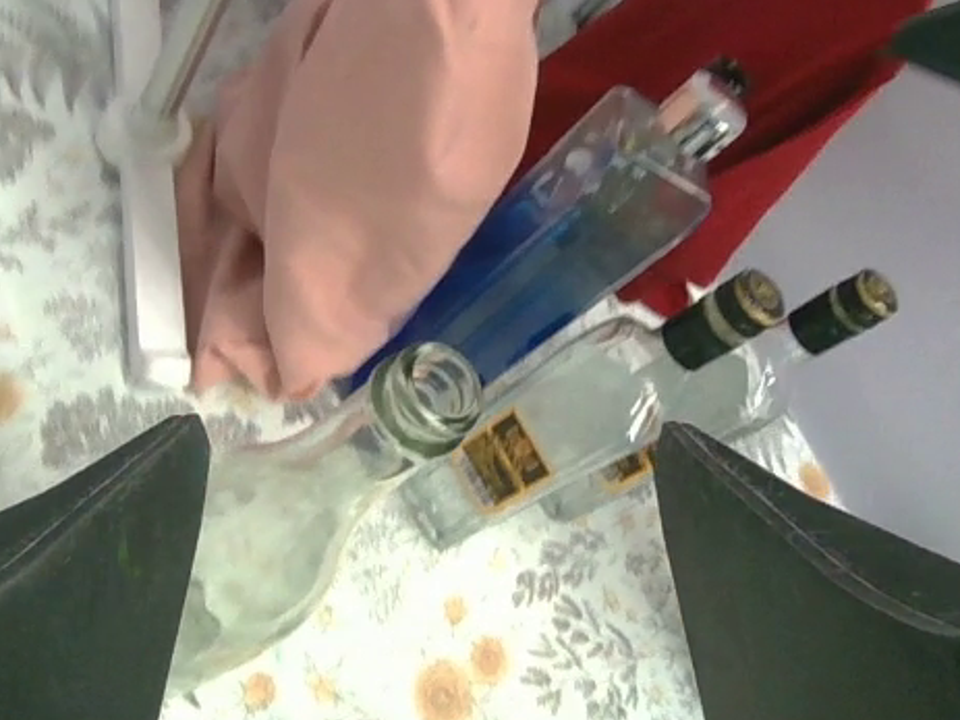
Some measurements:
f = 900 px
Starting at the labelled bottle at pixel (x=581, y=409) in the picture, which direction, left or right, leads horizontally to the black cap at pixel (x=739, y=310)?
right
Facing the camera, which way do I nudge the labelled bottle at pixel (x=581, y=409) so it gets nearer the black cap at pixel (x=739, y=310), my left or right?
left
